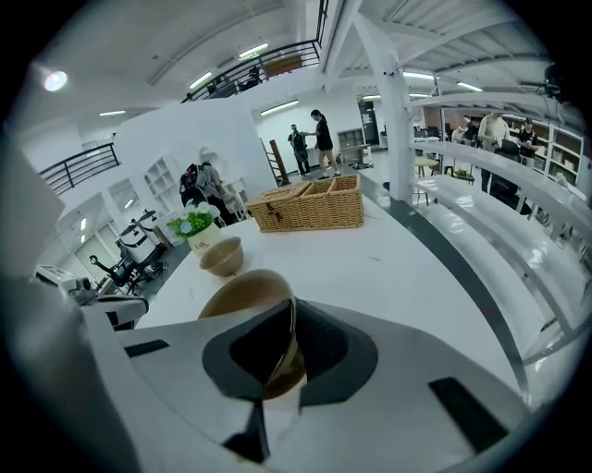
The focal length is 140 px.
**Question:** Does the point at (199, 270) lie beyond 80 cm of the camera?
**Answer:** Nope.

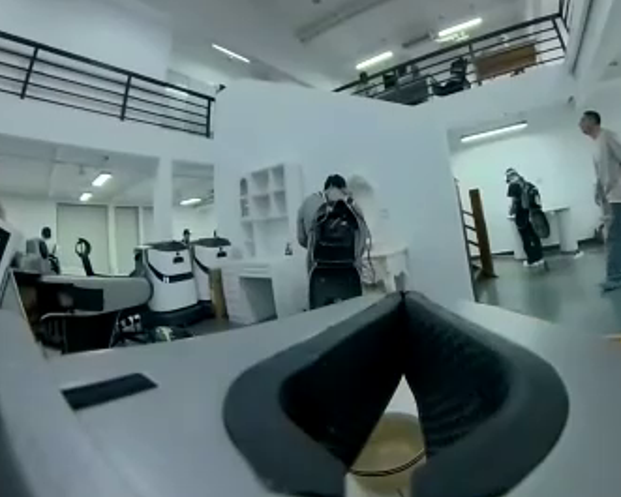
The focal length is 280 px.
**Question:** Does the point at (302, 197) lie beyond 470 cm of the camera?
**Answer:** Nope.

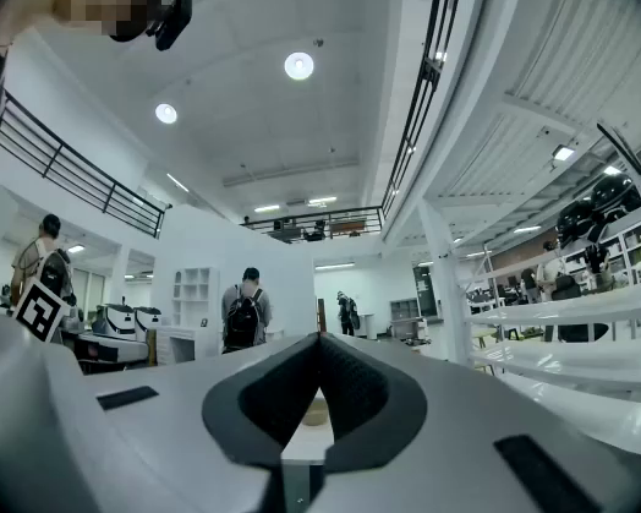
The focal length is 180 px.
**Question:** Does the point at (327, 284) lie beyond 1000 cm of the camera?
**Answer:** Nope.

